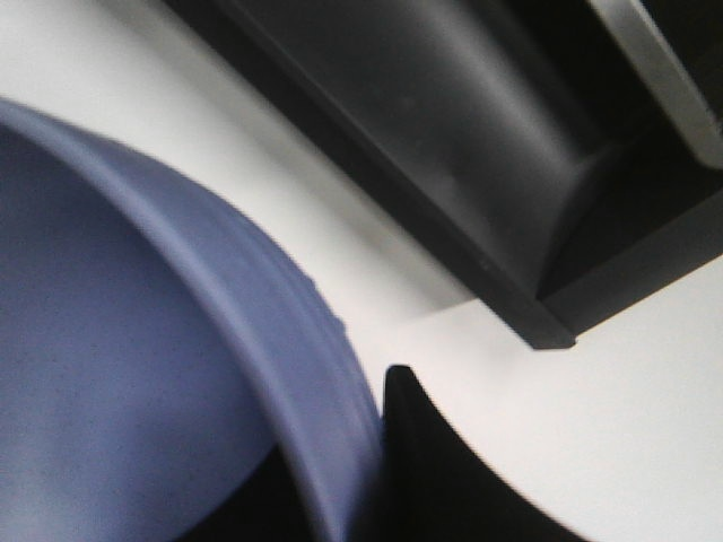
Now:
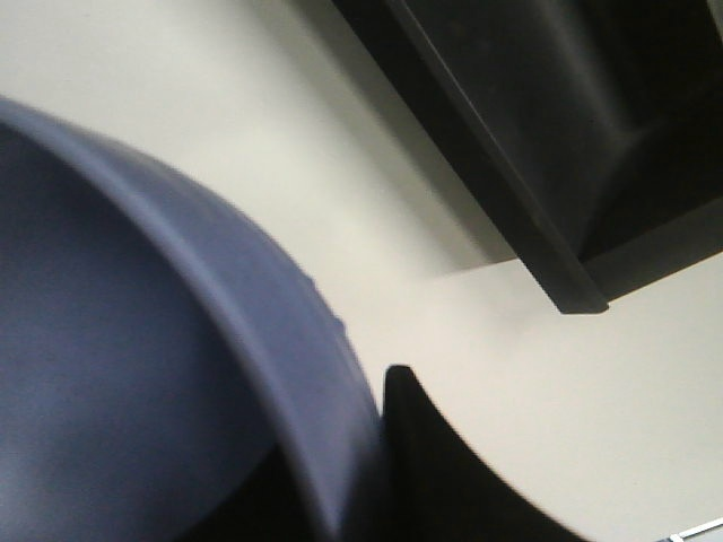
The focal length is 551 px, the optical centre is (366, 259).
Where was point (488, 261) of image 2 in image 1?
[468, 298]
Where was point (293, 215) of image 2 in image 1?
hidden
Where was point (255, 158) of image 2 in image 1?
hidden
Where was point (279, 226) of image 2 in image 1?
hidden
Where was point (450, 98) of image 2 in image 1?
[377, 159]
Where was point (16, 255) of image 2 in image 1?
out of view
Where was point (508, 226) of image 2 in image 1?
[463, 270]
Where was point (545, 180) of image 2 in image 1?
[492, 221]
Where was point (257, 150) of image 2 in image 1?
hidden
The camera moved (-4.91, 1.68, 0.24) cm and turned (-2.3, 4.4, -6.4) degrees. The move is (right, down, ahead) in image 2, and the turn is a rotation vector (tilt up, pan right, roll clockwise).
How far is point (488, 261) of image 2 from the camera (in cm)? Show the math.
In image 1: (468, 298)
Lens distortion: small
Corrected for the turn = (468, 298) rotated by (2.3, -4.4, 6.4) degrees = (421, 284)
Disparity in x = 421 - 488 = -67 px
Pixels from centre = 421 - 366 = 55 px
Depth = (focal length * move right - pixels from centre * move ahead) / disparity = (551 * (-4.91) - 55 * 0.24) / (-67) = (-2705.41 - 13.2) / (-67) = -2718.61 / (-67) = 40.6 cm
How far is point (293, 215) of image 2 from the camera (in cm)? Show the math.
In image 1: hidden, so can't triangulate
Estimated depth ~ 37.1 cm
